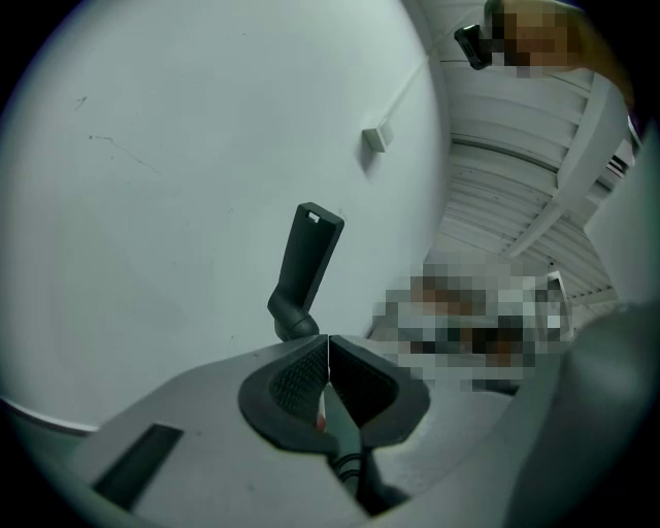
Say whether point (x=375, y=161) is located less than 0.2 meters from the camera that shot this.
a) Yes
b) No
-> b
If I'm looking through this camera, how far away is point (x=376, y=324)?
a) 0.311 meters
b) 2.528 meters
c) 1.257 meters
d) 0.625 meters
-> c
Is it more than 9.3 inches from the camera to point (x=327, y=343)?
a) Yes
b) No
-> b
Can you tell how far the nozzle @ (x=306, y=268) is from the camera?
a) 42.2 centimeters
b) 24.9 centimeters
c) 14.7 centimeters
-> c
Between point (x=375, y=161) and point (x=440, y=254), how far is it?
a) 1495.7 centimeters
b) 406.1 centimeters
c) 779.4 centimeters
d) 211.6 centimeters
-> b
